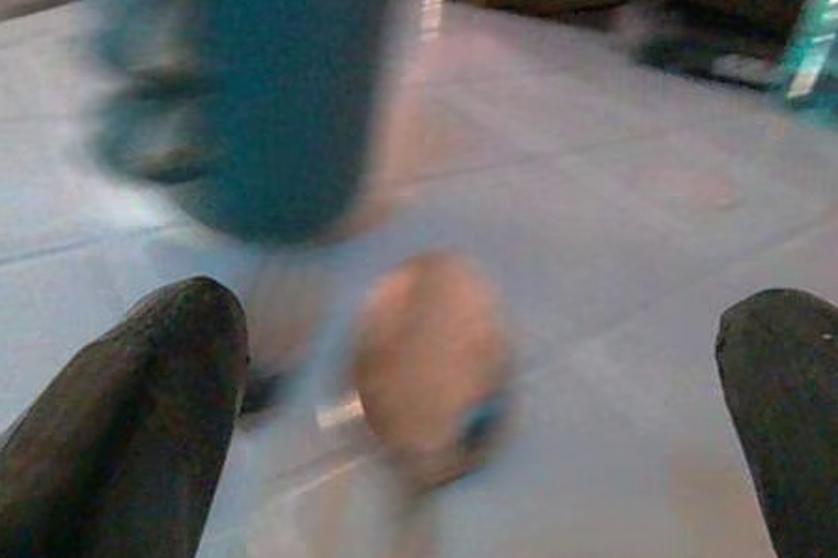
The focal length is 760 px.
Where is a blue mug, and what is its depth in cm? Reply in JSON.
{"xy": [241, 23], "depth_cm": 18.3}
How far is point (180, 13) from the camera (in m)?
0.179
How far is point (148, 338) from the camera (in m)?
0.079
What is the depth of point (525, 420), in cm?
17.9
